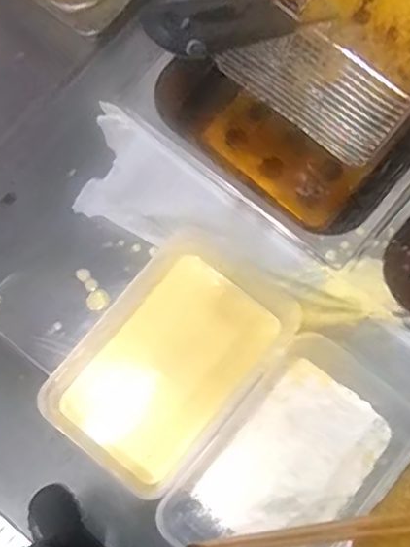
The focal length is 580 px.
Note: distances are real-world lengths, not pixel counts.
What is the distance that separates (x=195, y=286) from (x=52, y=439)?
3.119ft

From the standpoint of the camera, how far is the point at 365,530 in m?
0.529

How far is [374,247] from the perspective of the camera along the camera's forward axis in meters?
0.544

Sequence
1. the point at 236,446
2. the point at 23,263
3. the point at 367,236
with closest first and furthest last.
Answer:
the point at 367,236 < the point at 236,446 < the point at 23,263

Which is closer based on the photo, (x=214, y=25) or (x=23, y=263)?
(x=214, y=25)

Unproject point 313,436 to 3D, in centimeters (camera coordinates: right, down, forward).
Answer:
(11.7, 17.7, 61.7)

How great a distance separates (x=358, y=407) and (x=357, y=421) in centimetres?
1.5

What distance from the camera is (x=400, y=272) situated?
617 mm

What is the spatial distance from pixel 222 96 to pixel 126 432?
1.264 feet

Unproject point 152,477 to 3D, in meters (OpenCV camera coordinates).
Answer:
(-0.054, 0.210, 0.574)

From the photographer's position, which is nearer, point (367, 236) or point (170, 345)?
point (367, 236)

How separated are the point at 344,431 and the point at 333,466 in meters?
0.039

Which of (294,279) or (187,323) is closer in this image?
(294,279)

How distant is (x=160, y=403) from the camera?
2.016ft

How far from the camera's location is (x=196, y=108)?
2.202 feet

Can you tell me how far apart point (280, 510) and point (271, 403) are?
11.4cm

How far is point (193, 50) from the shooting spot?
0.288 metres

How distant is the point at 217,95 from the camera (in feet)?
2.245

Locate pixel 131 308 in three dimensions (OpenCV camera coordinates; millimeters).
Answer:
(-82, 40, 643)

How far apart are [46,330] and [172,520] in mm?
257

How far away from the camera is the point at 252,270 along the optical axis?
23.93 inches

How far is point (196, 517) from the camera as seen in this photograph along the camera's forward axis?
1.955ft

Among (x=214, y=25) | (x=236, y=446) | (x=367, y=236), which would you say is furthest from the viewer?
(x=236, y=446)
